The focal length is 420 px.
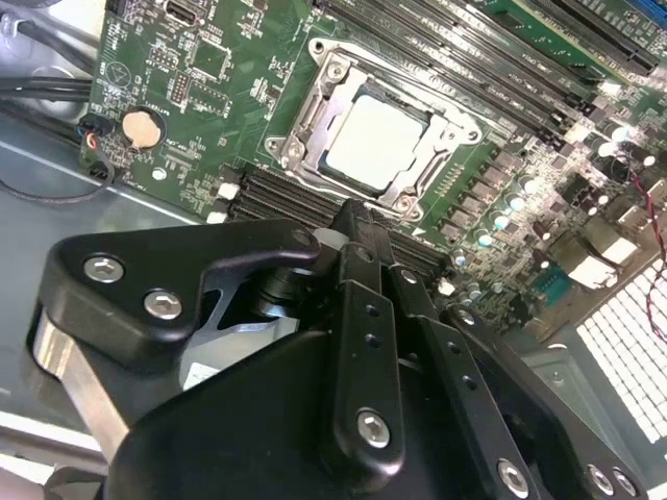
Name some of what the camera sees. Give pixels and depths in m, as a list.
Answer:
- cpu cover (314,104): 0.210 m

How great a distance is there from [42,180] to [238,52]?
12.4cm

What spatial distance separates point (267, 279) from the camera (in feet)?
0.344

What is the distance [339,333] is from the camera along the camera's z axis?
0.082 meters

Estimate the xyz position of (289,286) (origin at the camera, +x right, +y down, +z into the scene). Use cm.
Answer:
(-1.1, 1.0, 10.7)

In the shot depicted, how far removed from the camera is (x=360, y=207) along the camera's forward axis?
154 millimetres

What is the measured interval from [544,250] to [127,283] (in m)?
0.260

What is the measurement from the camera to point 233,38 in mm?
199

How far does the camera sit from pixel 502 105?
0.211m

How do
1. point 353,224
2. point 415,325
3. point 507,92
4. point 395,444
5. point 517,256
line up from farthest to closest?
point 517,256 > point 507,92 > point 353,224 > point 415,325 > point 395,444

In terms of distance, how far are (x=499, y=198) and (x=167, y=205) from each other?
20.0 cm

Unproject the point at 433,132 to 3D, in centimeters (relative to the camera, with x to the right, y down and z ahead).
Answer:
(5.3, -6.1, 21.7)

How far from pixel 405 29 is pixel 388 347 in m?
0.168

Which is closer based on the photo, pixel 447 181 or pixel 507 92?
pixel 507 92

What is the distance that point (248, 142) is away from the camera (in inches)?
8.99

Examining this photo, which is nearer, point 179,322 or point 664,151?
point 179,322

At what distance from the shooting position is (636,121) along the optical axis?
0.717 feet

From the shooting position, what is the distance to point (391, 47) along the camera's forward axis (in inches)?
7.83
